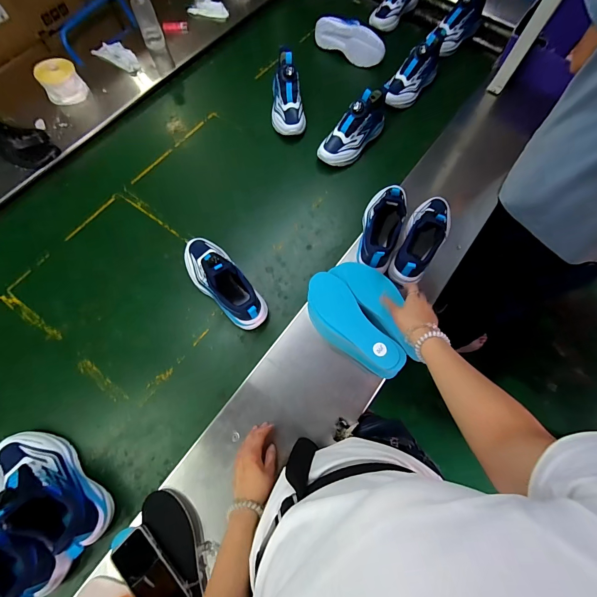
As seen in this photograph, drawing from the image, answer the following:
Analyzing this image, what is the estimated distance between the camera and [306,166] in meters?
0.884

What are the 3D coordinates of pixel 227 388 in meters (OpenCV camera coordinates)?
(-0.157, 0.199, 0.692)

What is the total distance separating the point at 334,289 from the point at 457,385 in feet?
0.988

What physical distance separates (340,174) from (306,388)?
600mm

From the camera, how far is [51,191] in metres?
0.816

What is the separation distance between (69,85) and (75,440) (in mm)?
933

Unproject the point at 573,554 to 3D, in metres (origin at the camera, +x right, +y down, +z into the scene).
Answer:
(0.132, 0.123, 0.151)

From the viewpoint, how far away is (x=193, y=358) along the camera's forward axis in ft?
2.329

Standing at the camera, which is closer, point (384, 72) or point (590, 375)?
point (384, 72)

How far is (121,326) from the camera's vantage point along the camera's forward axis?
2.398 ft

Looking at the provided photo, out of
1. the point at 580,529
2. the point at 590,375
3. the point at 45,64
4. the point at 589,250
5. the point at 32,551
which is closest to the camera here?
the point at 580,529

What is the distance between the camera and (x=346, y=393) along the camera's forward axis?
2.174 feet

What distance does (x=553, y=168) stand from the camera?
65.2 cm

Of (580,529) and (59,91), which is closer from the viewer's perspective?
(580,529)

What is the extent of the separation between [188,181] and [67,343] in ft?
1.646

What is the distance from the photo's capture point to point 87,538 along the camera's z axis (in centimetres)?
54.6

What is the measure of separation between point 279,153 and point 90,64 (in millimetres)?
1161

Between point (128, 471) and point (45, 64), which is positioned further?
point (45, 64)

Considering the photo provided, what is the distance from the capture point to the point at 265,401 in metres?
0.652

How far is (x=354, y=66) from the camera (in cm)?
100.5

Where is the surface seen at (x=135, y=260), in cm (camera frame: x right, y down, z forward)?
(-40.3, -9.3, 77.6)

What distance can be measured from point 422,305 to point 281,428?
372 mm

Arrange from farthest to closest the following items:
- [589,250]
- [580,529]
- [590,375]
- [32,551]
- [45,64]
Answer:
[590,375] > [45,64] > [589,250] > [32,551] > [580,529]
